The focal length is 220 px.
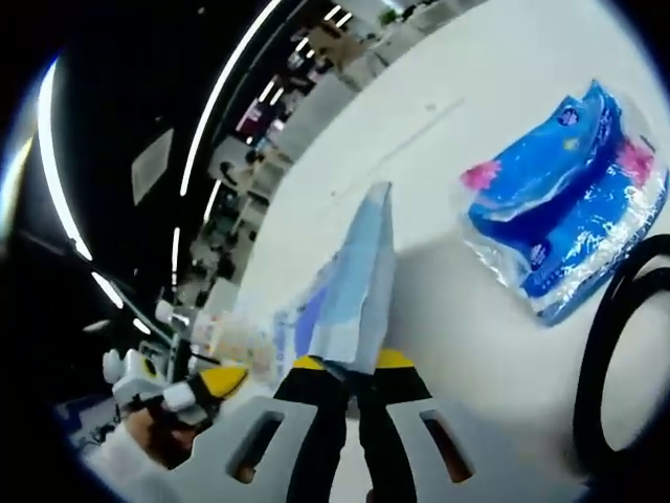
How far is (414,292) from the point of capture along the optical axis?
0.476 ft

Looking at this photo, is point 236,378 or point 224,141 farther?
point 224,141

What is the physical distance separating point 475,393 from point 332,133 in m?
0.71

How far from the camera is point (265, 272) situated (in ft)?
1.57

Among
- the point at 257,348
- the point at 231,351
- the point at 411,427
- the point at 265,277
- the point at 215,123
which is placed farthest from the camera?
the point at 215,123

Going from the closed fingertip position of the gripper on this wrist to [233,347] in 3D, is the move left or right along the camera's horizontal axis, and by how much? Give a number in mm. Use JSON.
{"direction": "left", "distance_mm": 150}

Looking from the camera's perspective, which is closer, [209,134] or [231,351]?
[231,351]

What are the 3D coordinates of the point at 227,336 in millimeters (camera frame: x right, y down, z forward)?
(-143, 110, 221)

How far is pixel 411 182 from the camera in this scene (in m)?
0.20

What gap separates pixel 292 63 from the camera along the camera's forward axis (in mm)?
2253

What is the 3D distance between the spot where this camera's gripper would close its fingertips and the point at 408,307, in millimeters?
36

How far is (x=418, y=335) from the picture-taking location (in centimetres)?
12.6

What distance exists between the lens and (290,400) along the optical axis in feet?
0.19

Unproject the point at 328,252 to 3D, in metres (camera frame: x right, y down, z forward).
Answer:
(-0.024, 0.009, 0.275)

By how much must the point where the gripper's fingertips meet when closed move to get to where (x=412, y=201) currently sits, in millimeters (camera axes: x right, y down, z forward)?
(47, -94, 62)

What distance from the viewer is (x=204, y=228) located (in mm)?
4222

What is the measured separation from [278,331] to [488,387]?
0.22 m

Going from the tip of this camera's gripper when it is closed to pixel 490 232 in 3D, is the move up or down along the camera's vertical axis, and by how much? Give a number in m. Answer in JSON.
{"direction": "up", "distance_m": 0.061}

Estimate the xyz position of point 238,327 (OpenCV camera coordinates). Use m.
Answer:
(-0.137, 0.104, 0.240)

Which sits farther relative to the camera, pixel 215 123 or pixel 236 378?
pixel 215 123

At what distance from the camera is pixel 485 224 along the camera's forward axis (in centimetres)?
8.9

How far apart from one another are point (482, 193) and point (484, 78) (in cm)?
20.1

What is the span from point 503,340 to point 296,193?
58.7cm

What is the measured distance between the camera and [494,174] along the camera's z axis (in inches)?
4.40

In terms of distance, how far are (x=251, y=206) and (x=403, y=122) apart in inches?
161.52

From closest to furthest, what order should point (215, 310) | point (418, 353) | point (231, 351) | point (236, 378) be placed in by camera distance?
point (418, 353) → point (236, 378) → point (231, 351) → point (215, 310)

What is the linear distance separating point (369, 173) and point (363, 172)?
16 mm
